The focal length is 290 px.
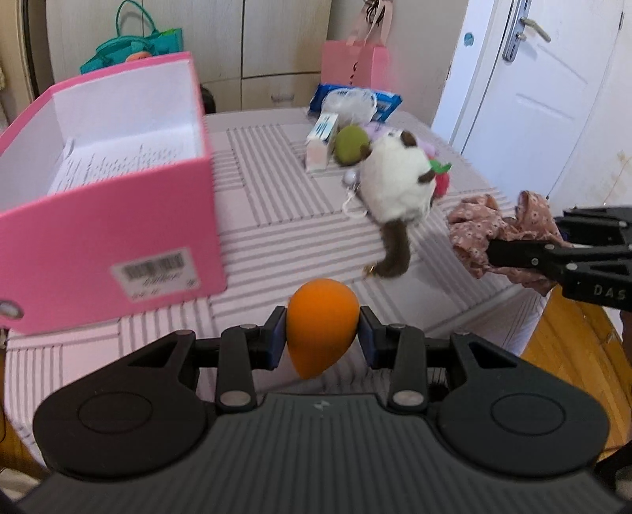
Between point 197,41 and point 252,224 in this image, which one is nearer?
point 252,224

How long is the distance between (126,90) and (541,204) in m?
0.452

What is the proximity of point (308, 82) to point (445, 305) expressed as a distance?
1.175 m

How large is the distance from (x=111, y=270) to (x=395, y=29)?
90.3cm

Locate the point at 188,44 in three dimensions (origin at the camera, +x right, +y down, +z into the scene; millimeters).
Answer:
(-452, -686, 771)

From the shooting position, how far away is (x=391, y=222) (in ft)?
0.852

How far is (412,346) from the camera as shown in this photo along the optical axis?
8.7 centimetres

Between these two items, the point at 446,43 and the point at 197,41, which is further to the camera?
the point at 197,41

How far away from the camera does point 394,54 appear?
0.716 meters

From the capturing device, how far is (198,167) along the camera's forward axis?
0.399 feet

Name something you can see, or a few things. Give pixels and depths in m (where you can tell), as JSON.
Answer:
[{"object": "pink box", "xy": [99, 245], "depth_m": 0.122}, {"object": "teal bag", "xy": [134, 48], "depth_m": 0.549}, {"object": "white plush", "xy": [395, 184], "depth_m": 0.244}, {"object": "strawberry toy", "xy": [441, 180]}, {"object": "box label", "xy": [156, 273], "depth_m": 0.156}]

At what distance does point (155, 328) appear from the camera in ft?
0.573

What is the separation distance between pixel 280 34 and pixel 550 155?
1.200 metres

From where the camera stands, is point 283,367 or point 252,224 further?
point 252,224

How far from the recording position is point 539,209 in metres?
0.162

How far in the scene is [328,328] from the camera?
133 mm

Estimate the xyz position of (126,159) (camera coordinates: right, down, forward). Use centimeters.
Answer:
(-23.4, -10.2, 29.3)

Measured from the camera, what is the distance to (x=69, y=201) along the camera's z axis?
0.097m
